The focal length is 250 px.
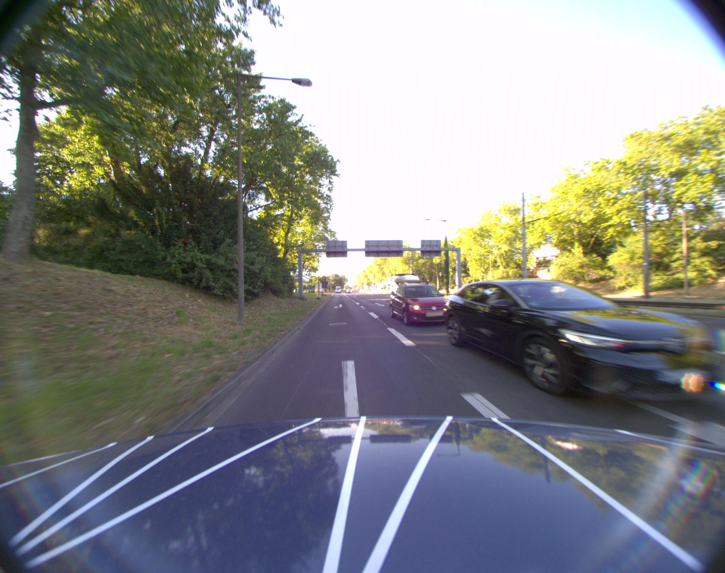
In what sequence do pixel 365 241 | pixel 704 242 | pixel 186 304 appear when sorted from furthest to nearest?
pixel 704 242 > pixel 365 241 > pixel 186 304

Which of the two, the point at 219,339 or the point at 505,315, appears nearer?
the point at 505,315

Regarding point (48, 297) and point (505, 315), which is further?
point (48, 297)

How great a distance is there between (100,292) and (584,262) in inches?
2209

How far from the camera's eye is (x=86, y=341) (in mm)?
5208

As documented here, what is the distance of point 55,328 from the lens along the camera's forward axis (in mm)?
5139

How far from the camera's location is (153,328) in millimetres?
7025

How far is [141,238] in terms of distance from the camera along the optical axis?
1027cm

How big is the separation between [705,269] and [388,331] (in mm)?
41048

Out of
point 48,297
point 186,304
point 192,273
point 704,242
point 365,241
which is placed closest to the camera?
point 48,297

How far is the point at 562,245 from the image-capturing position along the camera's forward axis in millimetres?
45078

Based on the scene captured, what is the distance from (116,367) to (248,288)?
10413 mm

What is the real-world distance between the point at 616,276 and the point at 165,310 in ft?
164

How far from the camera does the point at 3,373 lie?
3716mm

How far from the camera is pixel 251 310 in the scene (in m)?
14.0

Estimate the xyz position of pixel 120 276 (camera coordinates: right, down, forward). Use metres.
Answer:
(-9.95, -0.52, 10.42)

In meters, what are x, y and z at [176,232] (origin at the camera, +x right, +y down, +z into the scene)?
(-9.47, -2.88, 12.85)

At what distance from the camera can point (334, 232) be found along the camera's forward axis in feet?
147

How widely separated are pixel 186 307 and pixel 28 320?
4478 mm

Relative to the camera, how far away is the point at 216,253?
1236 cm

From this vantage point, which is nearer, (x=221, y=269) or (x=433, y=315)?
(x=433, y=315)

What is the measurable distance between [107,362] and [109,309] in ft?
8.92

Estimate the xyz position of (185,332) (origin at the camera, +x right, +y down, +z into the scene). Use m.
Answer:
(-5.35, 1.28, 7.62)
